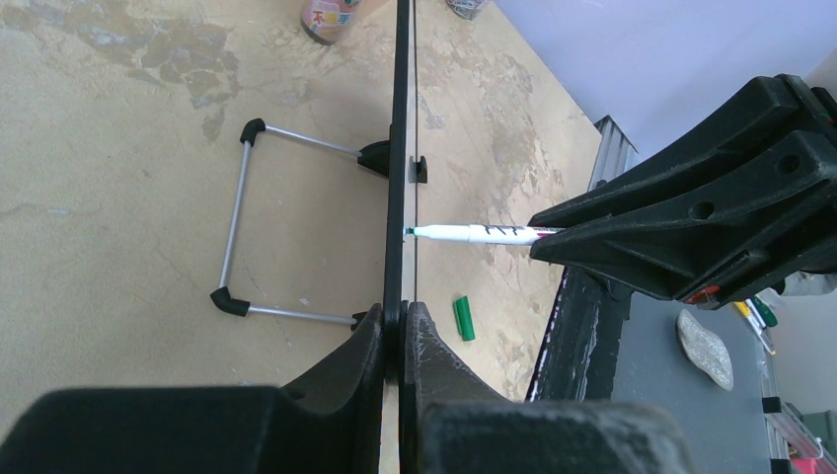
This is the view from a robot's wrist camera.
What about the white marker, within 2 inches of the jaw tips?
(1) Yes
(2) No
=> (2) No
